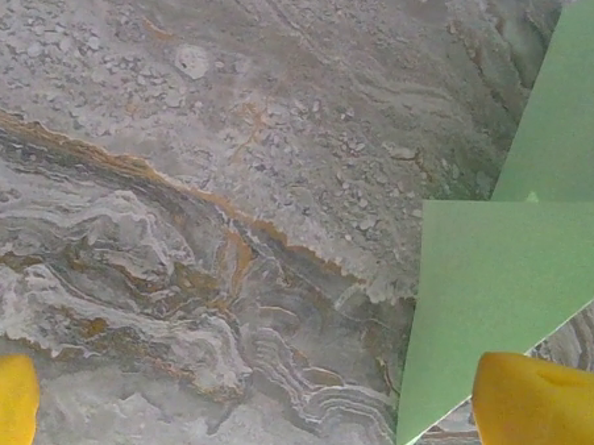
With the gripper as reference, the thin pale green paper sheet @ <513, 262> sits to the right.
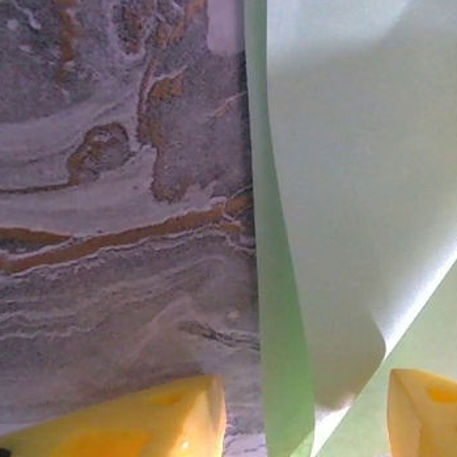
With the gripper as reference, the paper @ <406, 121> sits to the right.
